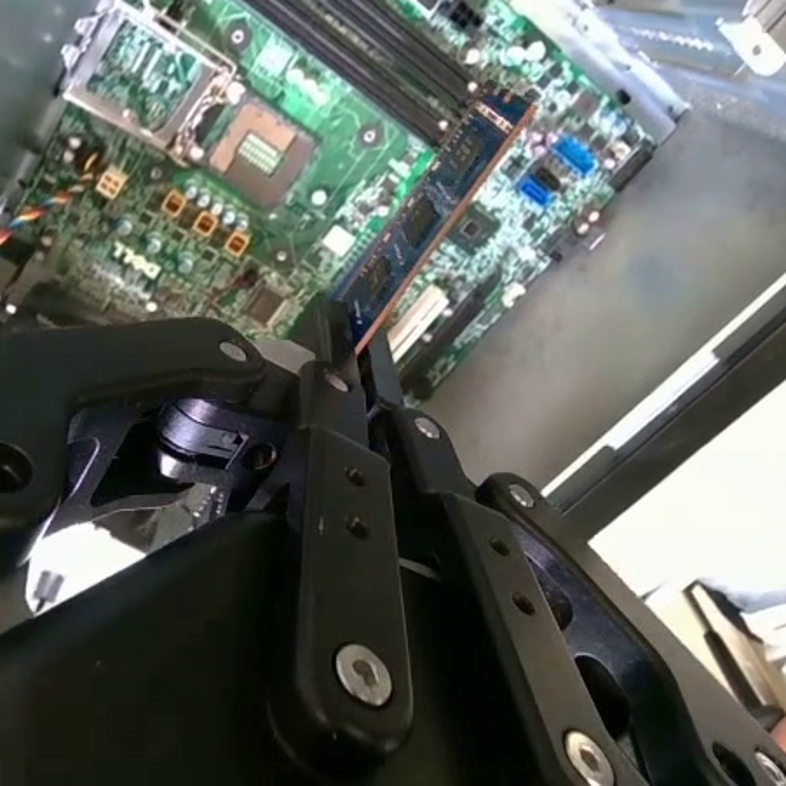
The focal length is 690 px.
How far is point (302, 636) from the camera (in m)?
0.064
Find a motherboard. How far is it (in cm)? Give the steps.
Location: (267, 98)
Opposite edges: (67, 80), (601, 213)
Span in pixels = √((601 - 67)² + (213 - 80)²) = 550 px
Actual span ≈ 26.0 cm
Distance from the camera = focal length · actual span / span in pixels = 690 · 26.0 / 550 = 32.6 cm
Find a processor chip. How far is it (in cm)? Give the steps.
Location: (264, 150)
Opposite edges: (226, 132), (297, 178)
Span in pixels = √((297 - 226)² + (178 - 132)²) = 85 px
Actual span ≈ 4.1 cm
Distance from the camera = focal length · actual span / span in pixels = 690 · 4.1 / 85 = 33.3 cm
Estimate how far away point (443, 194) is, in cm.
13.9
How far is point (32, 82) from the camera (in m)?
0.280
